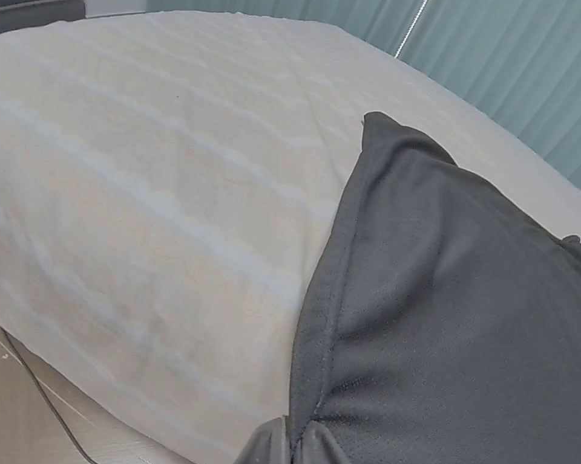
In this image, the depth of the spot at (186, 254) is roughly 16.7 centimetres.
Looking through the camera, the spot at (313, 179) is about 25.6 centimetres away.
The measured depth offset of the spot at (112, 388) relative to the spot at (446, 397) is 6.3 centimetres.
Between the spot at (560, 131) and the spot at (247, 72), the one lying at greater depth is the spot at (560, 131).
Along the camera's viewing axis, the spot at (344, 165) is 29.4 centimetres out.
